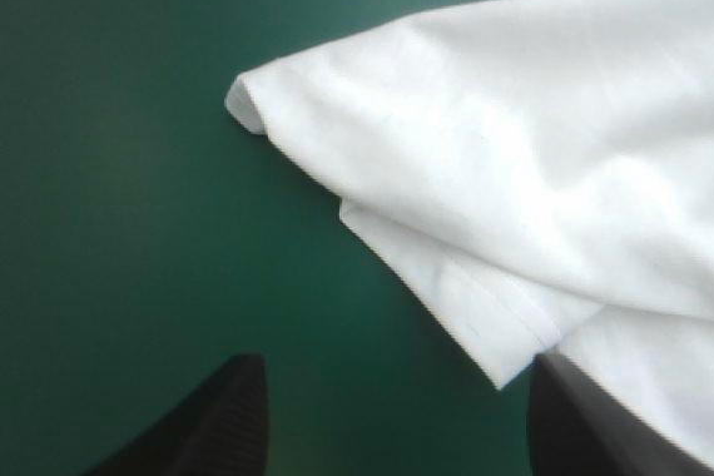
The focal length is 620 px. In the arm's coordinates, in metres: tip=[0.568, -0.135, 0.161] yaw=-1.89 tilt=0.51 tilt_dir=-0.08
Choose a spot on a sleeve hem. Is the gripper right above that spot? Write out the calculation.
Sleeve hem: at (501, 327)
Spot straight below the gripper: (432, 366)
Gap right in the image: about 0.021 m
Gap up in the image: about 0.012 m
Image right, in the arm's axes = (cos(yaw), sin(yaw)) = (cos(-1.89), sin(-1.89)) = (-0.314, -0.949)
Image up, in the arm's axes = (-sin(yaw), cos(yaw)) = (0.949, -0.314)
Move = gap right * image right + gap up * image up = 0.021 * (-0.314, -0.949) + 0.012 * (0.949, -0.314) = (0.005, -0.024) m
New position = tip + move = (0.568, -0.135) + (0.005, -0.024) = (0.573, -0.159) m
Length of the move = sqrt(0.005^2 + (-0.024)^2) = 0.025 m
Lined up (within 0.02 m)? 0.025 >= 0.02, so no
